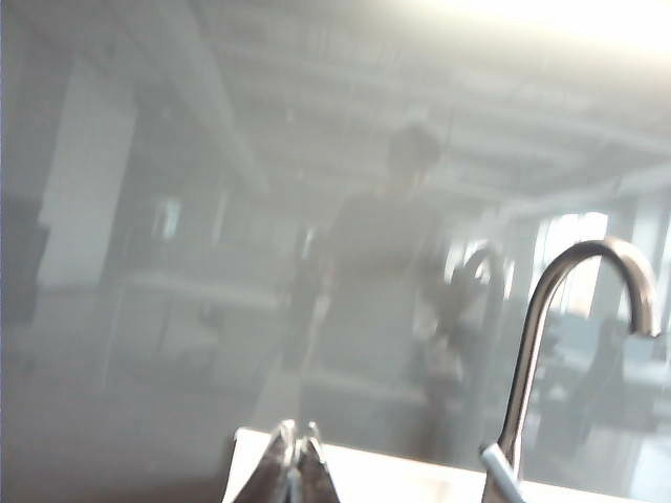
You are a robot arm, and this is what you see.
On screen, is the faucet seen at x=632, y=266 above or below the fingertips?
In the picture, the faucet seen at x=632, y=266 is above the fingertips.
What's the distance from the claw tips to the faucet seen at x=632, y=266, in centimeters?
43.3 centimeters, roughly.
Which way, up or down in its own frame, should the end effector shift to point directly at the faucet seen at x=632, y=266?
Go down.
